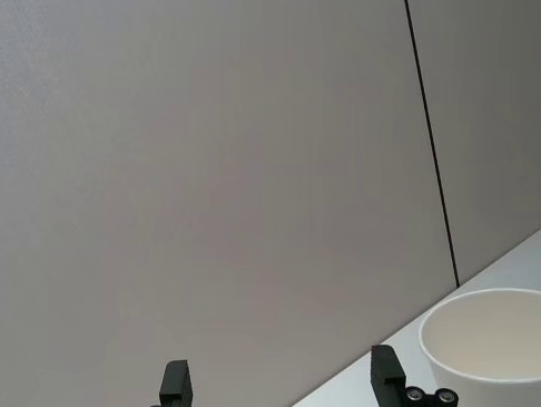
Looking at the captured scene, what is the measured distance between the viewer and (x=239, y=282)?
0.362 m

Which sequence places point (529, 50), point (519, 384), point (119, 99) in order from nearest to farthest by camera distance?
point (519, 384), point (119, 99), point (529, 50)

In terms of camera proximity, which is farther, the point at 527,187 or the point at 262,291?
the point at 527,187

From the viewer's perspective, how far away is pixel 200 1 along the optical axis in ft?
1.064

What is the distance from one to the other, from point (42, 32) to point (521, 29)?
1.680ft

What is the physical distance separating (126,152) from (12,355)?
0.503ft

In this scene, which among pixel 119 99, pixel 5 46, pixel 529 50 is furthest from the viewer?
pixel 529 50

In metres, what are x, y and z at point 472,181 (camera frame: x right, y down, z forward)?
(0.233, -0.025, 0.508)

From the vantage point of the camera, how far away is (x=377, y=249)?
0.442 meters

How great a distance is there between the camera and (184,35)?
320mm

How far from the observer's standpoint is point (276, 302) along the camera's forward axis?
38.4cm

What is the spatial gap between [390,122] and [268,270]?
189 millimetres

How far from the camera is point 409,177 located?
1.486 feet

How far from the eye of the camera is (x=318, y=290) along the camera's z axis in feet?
1.336

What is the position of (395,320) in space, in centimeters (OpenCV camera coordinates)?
(13.4, 12.5, 46.5)

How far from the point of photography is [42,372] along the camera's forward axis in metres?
0.289

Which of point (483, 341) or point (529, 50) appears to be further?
point (529, 50)

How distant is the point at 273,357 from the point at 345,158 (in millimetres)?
192

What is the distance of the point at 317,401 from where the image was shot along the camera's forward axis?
0.392 m

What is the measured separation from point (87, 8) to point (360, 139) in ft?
0.816

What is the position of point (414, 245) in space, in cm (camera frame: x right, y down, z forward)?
(15.4, 4.5, 47.0)

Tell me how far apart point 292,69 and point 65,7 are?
17.4 cm

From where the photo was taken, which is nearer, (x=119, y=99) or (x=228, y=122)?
(x=119, y=99)
